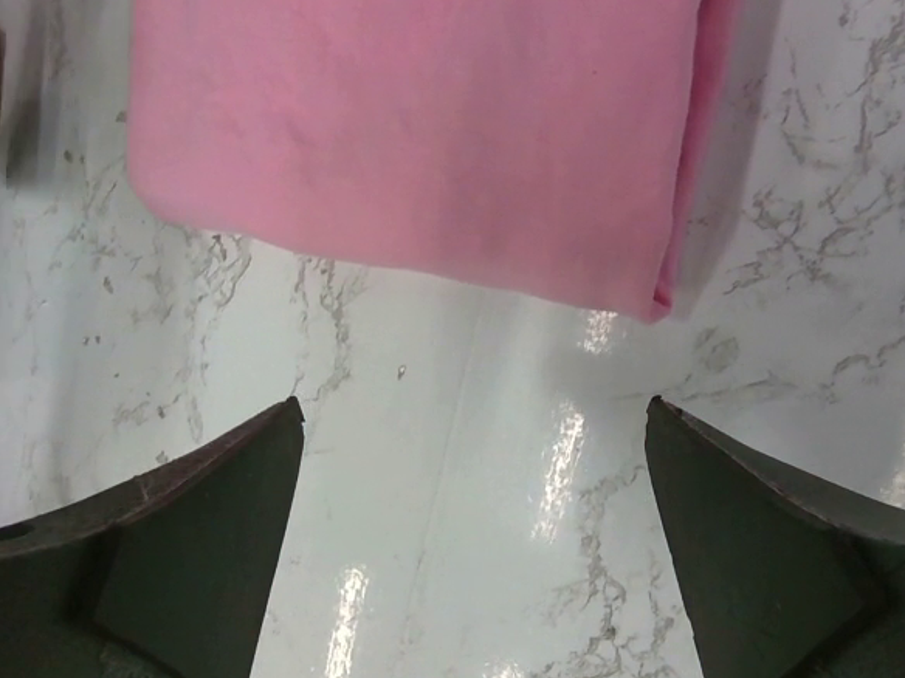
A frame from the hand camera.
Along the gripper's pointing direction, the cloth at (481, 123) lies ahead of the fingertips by 0.078 m.
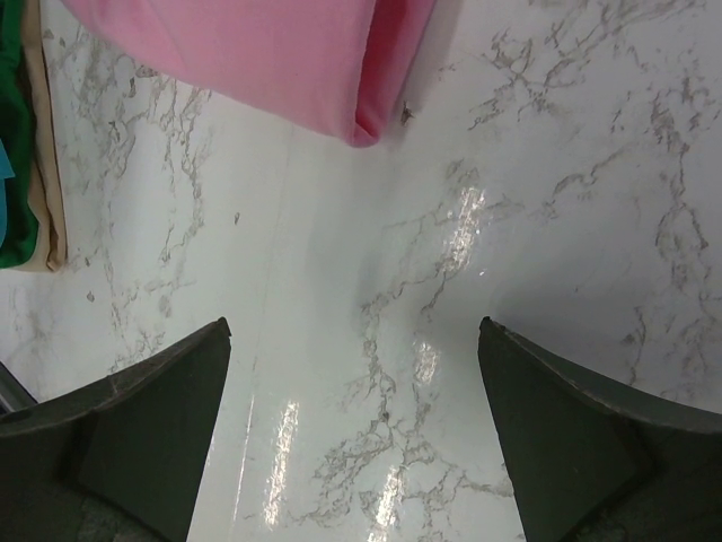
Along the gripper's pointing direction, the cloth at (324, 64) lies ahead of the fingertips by 0.061 m.
